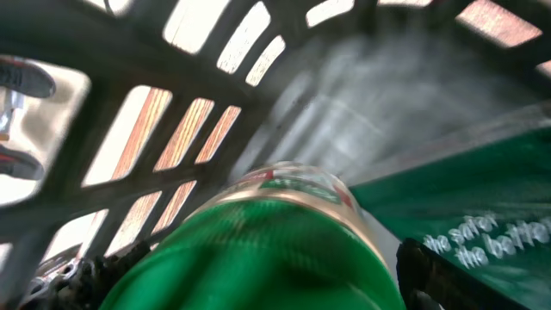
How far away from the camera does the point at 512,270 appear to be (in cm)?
11.2

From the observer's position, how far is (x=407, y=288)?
0.275 feet

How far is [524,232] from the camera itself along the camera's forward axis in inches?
4.18

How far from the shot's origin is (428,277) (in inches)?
2.90

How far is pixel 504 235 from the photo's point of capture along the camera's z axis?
111 mm

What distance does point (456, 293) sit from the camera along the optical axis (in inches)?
2.56
